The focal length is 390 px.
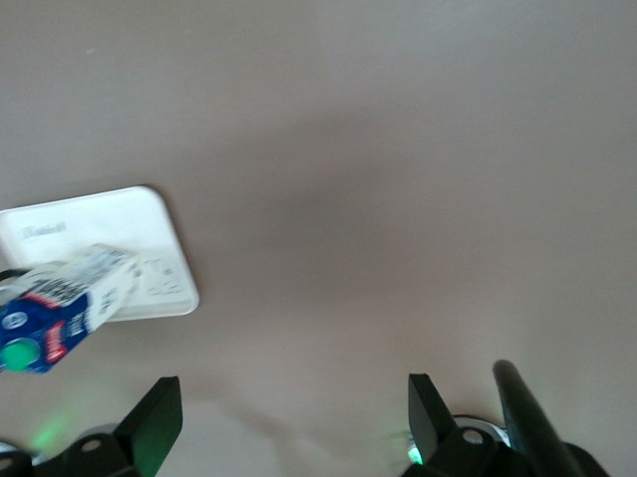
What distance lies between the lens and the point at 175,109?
502mm

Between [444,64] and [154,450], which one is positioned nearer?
[154,450]

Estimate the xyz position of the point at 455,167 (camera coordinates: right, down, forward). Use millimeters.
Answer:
(169, -88, 476)

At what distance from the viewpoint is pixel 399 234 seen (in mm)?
524

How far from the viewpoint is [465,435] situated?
104 mm

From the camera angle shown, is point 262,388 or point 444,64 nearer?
point 444,64

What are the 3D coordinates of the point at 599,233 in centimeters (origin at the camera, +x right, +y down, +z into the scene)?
(35.4, -0.6, 48.0)

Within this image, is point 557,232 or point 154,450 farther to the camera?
point 557,232

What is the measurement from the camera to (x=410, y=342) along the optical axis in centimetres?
59.4

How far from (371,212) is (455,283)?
0.16 m

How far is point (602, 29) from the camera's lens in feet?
1.29

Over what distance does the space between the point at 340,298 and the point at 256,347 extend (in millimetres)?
179

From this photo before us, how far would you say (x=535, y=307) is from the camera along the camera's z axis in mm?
536

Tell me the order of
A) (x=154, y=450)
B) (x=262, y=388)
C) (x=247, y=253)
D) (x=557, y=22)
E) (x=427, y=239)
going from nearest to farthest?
(x=154, y=450)
(x=557, y=22)
(x=427, y=239)
(x=247, y=253)
(x=262, y=388)

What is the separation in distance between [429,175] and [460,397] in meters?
0.38

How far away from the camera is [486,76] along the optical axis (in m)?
0.43

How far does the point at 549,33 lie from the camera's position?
403mm

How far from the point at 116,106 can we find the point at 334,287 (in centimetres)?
39.1

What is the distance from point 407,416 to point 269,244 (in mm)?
386

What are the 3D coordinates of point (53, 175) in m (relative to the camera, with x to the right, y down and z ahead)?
(-0.397, -0.094, 0.574)

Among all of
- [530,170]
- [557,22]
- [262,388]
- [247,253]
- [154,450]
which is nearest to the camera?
[154,450]

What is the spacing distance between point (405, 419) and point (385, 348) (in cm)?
15.9

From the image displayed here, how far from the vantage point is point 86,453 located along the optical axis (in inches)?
3.89
